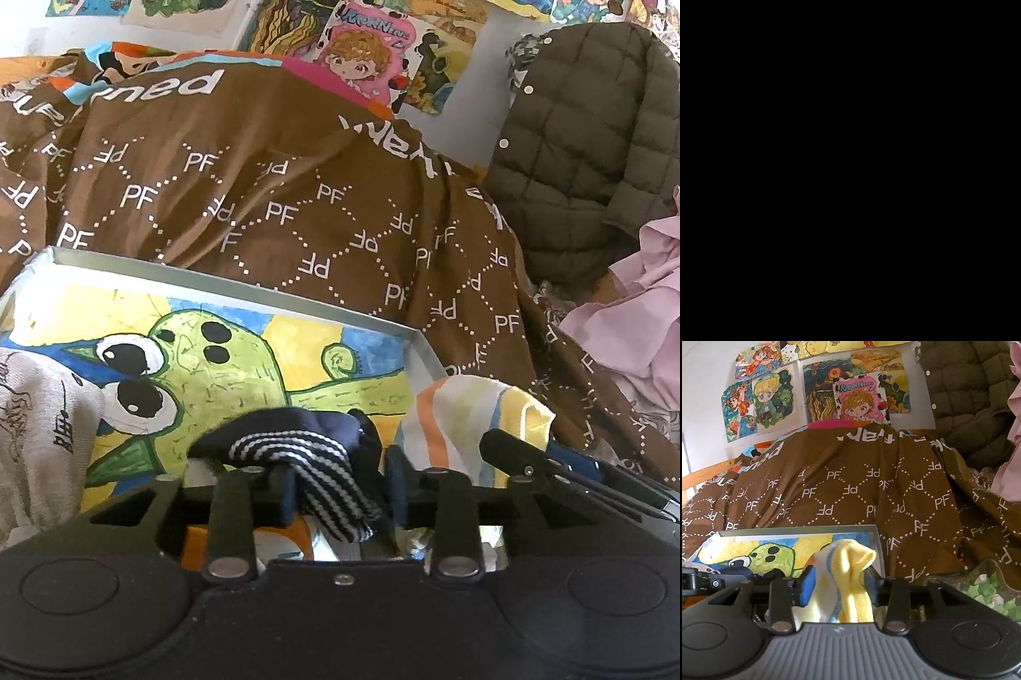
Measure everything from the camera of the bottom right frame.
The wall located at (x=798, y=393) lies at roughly 87.9 cm from the camera.
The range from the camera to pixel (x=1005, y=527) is 22.5 cm.
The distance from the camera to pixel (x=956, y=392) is 48.6 cm.
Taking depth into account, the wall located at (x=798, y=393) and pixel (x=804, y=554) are 91.2 cm apart.
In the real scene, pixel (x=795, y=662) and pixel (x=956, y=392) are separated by 72.0 cm, point to point.
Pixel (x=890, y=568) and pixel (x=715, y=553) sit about 35.2 cm from each other.
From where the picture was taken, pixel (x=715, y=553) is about 33.5 cm away.
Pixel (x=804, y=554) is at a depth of 33.3 cm.
